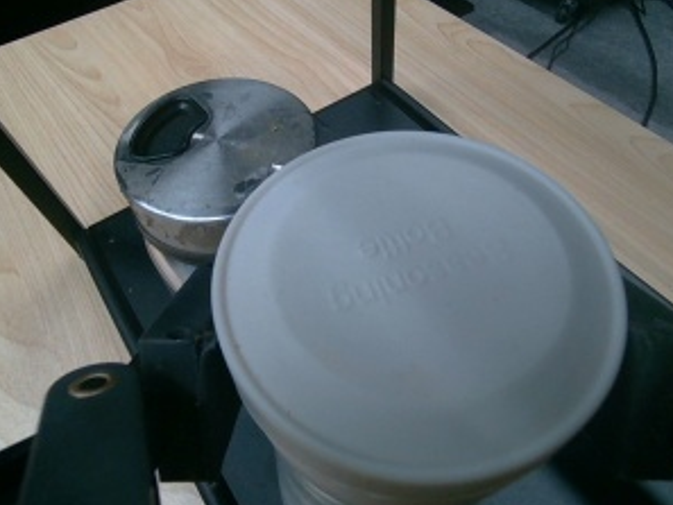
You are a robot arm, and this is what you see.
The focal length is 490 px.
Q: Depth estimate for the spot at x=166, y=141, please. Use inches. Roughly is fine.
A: 5
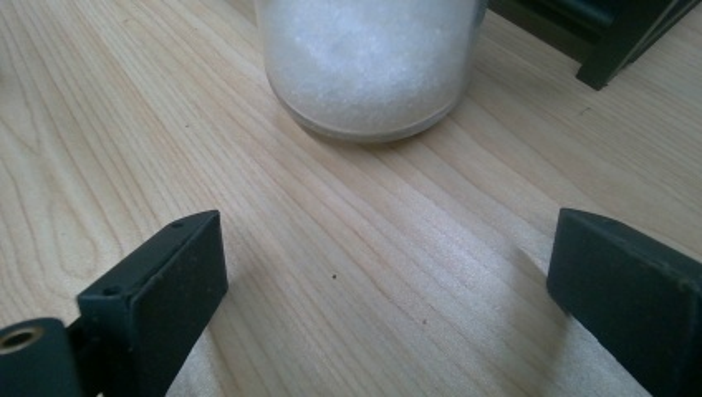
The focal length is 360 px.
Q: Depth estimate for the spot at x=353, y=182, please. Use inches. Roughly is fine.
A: 5
